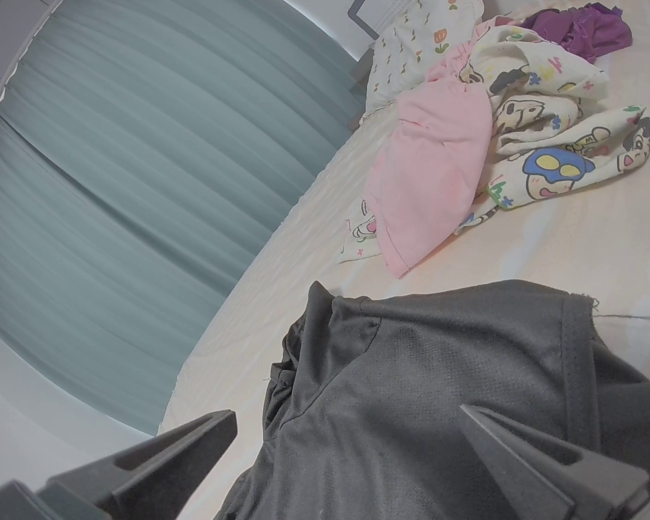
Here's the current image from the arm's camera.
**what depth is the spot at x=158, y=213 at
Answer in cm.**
124.2

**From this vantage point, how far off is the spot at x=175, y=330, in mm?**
1433

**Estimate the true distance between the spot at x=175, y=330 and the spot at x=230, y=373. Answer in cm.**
136.0

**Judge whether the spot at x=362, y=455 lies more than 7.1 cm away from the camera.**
yes

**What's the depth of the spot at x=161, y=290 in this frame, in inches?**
53.1

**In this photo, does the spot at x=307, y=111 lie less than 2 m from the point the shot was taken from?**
yes

